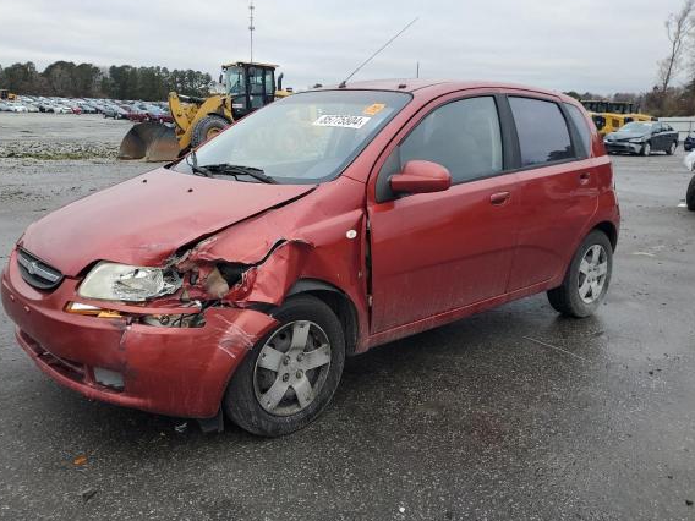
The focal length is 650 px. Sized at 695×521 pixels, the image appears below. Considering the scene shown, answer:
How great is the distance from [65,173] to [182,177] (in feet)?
37.9

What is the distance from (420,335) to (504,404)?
1121 mm

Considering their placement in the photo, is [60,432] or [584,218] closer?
[60,432]

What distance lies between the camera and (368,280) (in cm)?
335

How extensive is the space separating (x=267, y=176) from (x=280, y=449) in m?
1.42

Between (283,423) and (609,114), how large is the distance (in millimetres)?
34790

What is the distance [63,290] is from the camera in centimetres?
284

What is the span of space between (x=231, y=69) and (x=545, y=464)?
18614 millimetres

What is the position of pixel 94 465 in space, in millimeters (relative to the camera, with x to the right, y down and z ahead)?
(-1107, 898, 2822)

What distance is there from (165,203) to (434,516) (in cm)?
193

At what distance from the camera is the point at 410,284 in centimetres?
357

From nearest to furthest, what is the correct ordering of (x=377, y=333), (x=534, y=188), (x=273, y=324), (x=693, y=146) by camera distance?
(x=273, y=324) < (x=377, y=333) < (x=534, y=188) < (x=693, y=146)

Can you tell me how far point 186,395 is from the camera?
2.78m

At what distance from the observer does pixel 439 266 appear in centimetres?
370

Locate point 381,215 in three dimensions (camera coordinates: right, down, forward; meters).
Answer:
(0.17, -0.23, 3.36)

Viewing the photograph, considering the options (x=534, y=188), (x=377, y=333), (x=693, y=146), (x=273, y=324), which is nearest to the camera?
(x=273, y=324)

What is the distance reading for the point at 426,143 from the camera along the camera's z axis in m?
3.73

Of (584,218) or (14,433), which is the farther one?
(584,218)

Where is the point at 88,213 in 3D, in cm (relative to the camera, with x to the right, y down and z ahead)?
(-133, -24, 330)

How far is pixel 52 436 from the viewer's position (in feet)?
9.94

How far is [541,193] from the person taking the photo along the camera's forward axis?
433 cm

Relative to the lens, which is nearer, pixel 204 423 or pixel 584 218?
pixel 204 423

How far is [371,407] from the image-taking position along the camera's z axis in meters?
3.50
